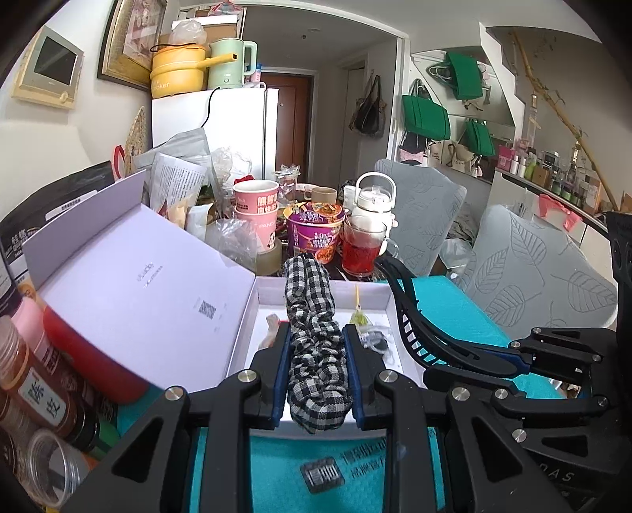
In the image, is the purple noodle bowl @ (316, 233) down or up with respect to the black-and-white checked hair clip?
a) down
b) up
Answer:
b)
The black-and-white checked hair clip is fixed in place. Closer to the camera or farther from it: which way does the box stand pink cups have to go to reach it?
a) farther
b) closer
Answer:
b)
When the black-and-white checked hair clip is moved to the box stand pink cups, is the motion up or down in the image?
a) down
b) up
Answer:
b)
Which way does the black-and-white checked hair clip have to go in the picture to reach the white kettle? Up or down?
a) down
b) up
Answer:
b)
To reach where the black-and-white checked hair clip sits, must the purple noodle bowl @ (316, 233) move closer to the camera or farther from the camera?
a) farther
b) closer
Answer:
b)
